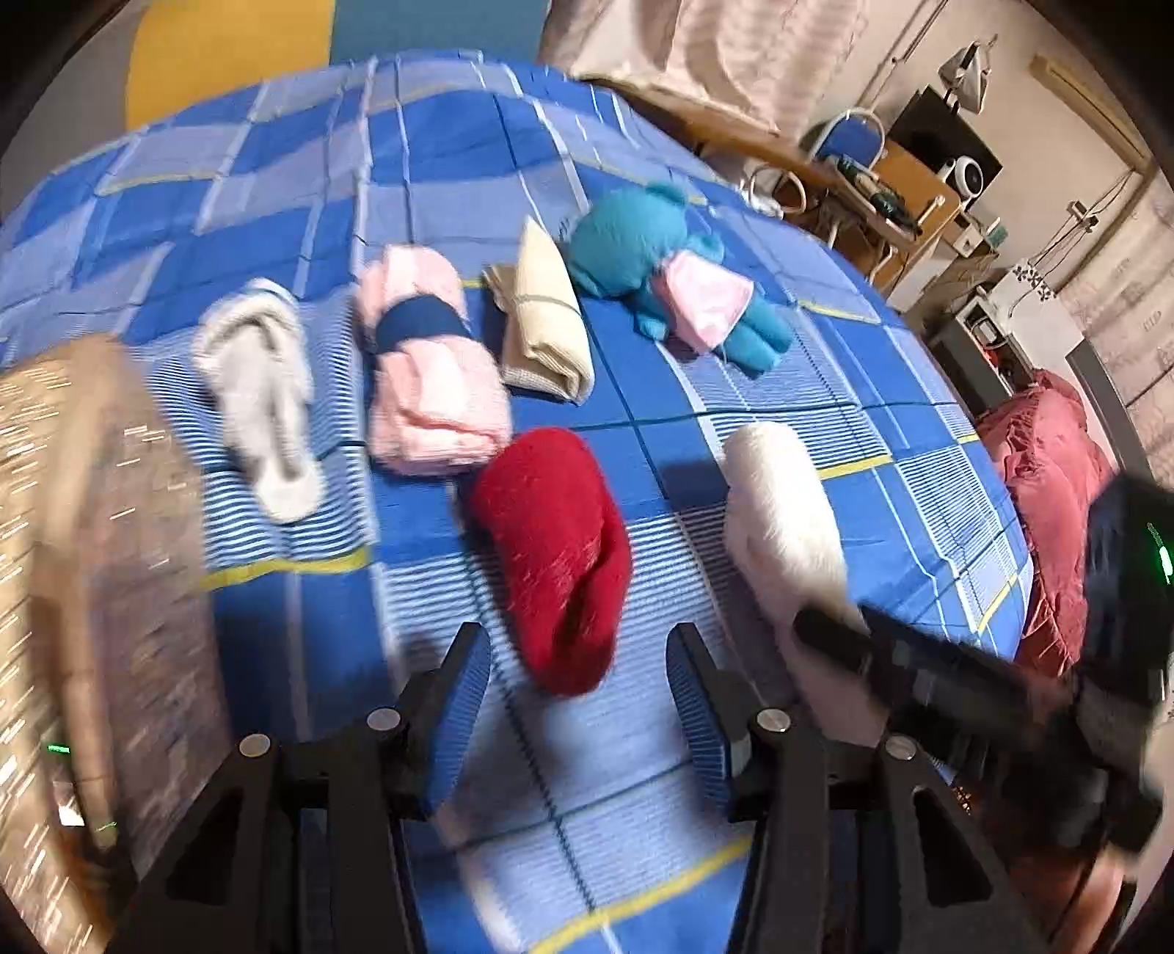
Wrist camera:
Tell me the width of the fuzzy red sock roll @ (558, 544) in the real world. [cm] About 4.6 cm.
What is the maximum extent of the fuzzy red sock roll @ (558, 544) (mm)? About 89 mm.
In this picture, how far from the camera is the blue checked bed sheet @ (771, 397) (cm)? About 26.1 cm.
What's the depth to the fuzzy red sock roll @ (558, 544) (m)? About 0.143 m.
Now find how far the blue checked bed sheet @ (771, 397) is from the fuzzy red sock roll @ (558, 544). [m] About 0.194 m.
